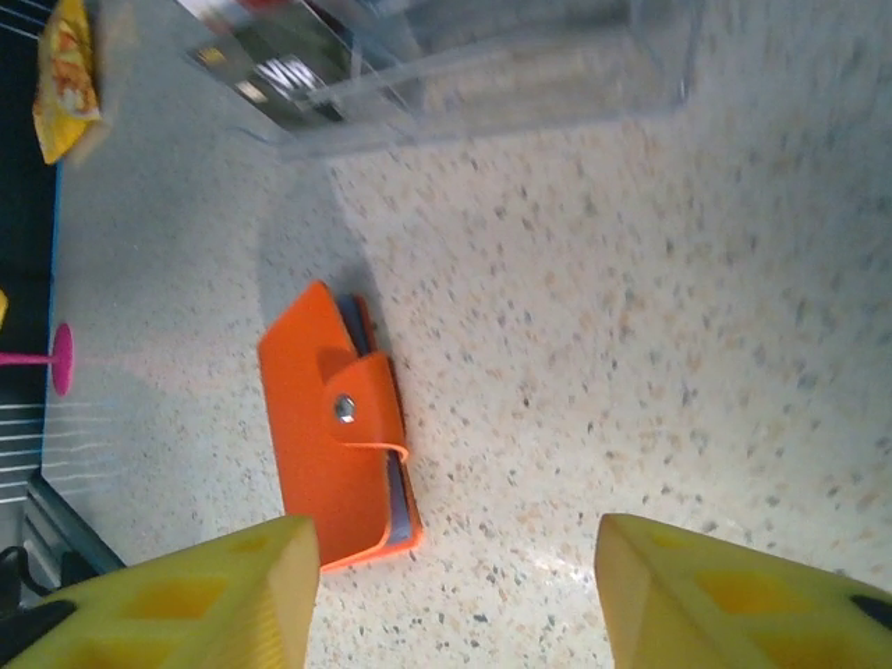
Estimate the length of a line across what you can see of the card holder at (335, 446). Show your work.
Physical span ≈ 10.4 cm
Edge pixels: (312, 283), (361, 562)
Span in the image = √((361 - 312)² + (562 - 283)²) = 283 px
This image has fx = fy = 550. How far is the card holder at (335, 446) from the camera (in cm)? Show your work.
Distance = focal length × physical span / span in the image = 550 × 10.4 / 283 = 20.2 cm
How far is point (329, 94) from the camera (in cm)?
21.1
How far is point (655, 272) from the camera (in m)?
0.14
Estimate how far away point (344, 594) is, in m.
0.22
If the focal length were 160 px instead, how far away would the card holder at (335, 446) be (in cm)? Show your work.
Distance = focal length × physical span / span in the image = 160 × 10.4 / 283 = 5.9 cm
